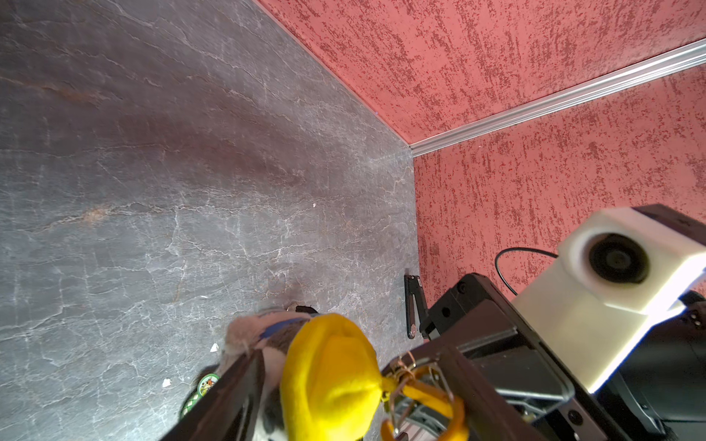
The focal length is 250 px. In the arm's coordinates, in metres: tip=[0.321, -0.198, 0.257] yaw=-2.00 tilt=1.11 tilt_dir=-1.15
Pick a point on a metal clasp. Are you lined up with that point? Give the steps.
Metal clasp: pixel (401, 368)
Going straight down, the gripper lands at: (342, 357)
Error right in the picture ≈ 0.020 m
Error up in the picture ≈ -0.006 m
Picture right, in the arm's axes = (cos(yaw), sin(yaw)) = (cos(-2.00), sin(-2.00)) = (-0.416, -0.909)
Picture up, in the arm's axes = (-sin(yaw), cos(yaw)) = (0.909, -0.416)
Move = error right · picture right + error up · picture up = 0.020 · (-0.416, -0.909) + (-0.006) · (0.909, -0.416) = (-0.014, -0.016) m
New position = tip + move = (0.321, -0.198) + (-0.014, -0.016) = (0.307, -0.214) m
Length of the move = √((-0.014)² + (-0.016)²) = 0.021 m
Lined up (within 0.02 m)? 0.021 ≥ 0.02, so no
